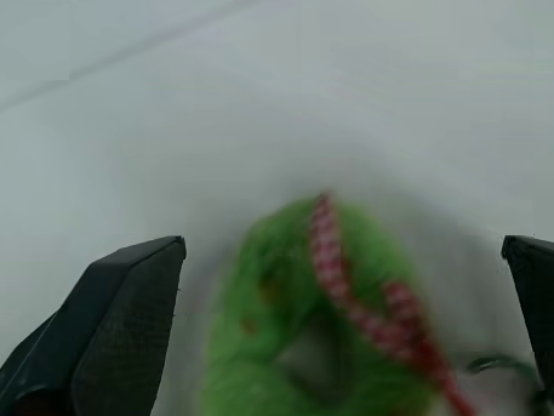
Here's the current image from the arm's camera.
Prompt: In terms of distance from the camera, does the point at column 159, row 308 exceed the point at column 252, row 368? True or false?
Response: false

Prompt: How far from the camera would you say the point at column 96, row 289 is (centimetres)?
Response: 7.1cm

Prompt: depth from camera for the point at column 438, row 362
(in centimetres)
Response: 10.3cm

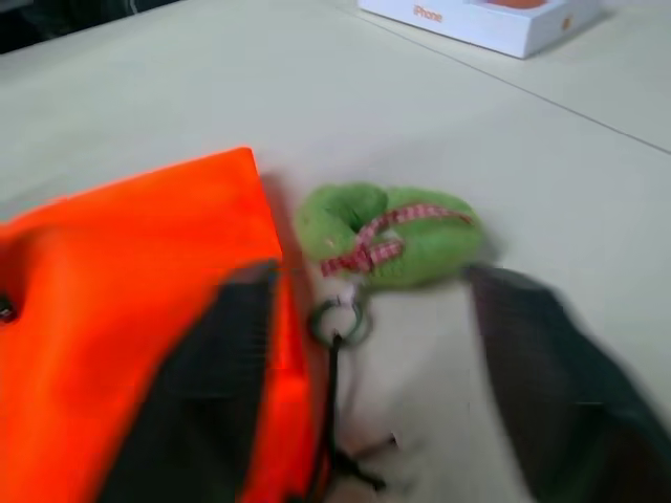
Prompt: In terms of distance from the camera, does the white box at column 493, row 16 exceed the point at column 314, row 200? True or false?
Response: true

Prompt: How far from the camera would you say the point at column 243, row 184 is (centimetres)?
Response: 20.5cm

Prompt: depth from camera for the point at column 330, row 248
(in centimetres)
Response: 16.3cm

